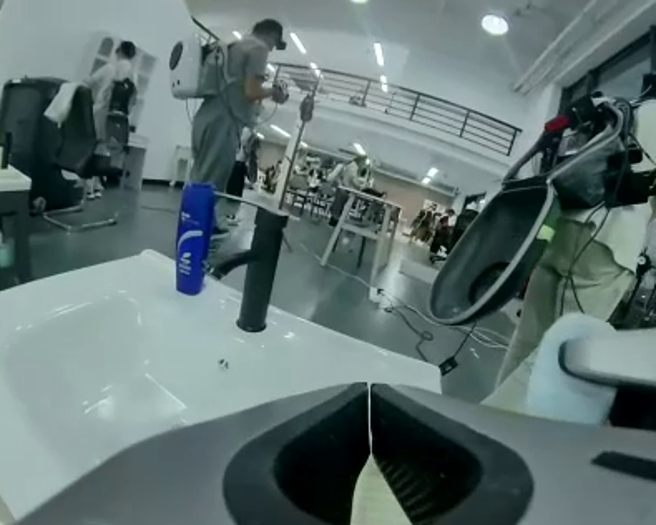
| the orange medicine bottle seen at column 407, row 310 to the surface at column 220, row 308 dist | can't see any orange medicine bottle |
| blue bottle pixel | column 195, row 240 |
